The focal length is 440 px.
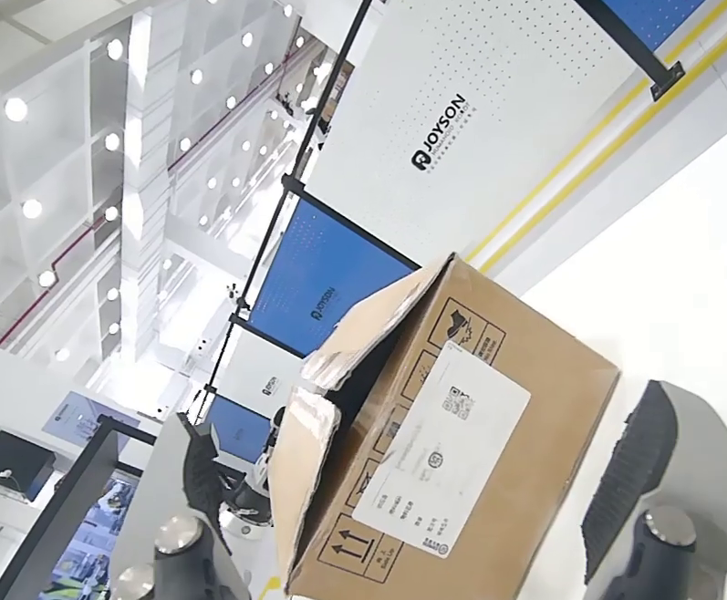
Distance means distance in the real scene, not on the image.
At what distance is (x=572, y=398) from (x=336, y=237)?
8.216 ft

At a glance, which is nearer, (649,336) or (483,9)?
(649,336)

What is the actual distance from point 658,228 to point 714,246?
2.85 inches

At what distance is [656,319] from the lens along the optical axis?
306 mm

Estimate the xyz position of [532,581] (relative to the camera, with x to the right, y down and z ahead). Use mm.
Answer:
(121, 209, 281)

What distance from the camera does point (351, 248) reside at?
9.120ft

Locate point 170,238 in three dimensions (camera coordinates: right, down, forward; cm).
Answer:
(-273.9, -76.5, 692.3)

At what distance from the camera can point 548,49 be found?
6.044 feet

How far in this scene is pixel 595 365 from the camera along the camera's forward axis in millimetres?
306

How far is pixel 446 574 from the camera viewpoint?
0.276 metres

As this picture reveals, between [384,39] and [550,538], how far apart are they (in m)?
2.163

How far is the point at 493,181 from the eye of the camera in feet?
7.578

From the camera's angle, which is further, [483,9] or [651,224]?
[483,9]

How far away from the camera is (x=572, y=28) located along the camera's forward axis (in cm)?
176.8

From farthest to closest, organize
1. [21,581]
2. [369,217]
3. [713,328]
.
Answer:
[369,217], [21,581], [713,328]

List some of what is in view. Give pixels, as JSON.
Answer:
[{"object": "white label", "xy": [446, 443]}]

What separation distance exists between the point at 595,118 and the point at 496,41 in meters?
0.546

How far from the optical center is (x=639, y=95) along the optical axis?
1.828 meters
